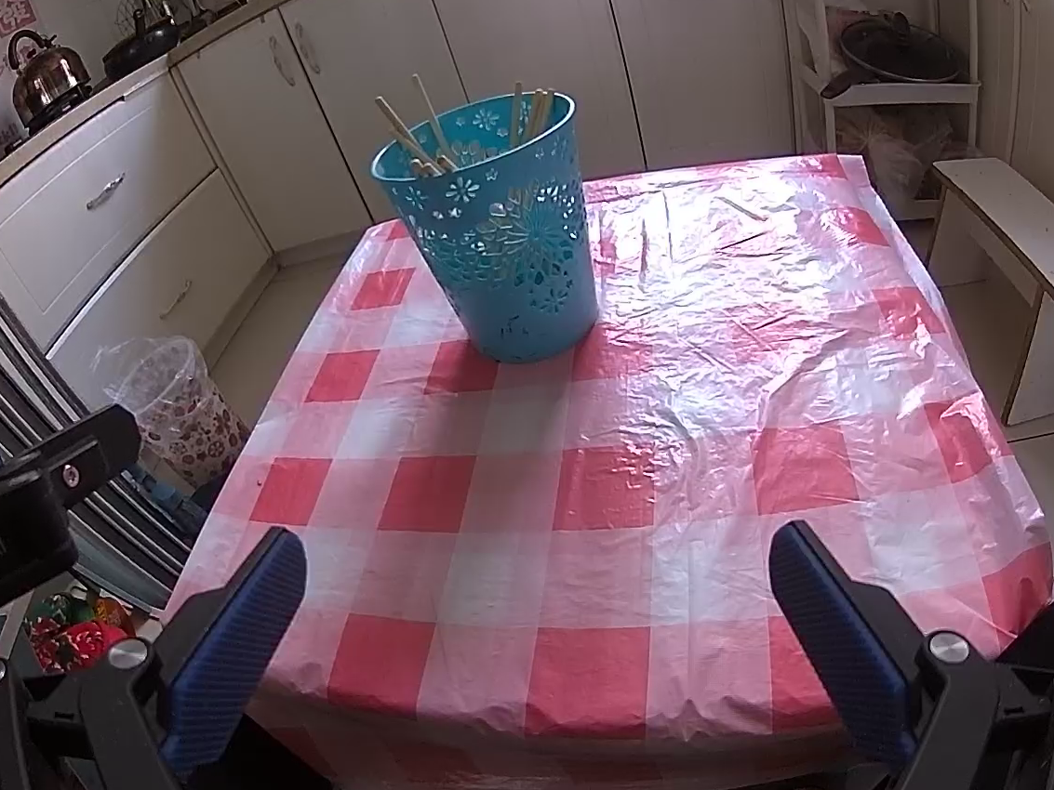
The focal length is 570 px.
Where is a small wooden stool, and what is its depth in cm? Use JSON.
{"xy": [995, 217], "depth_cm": 62.3}
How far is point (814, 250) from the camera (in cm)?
41.0
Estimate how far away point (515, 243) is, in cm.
33.6
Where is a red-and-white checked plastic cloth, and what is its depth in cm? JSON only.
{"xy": [540, 612], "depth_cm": 26.8}
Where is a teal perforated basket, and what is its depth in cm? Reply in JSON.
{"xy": [500, 230], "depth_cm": 32.7}
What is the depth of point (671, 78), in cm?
112.6
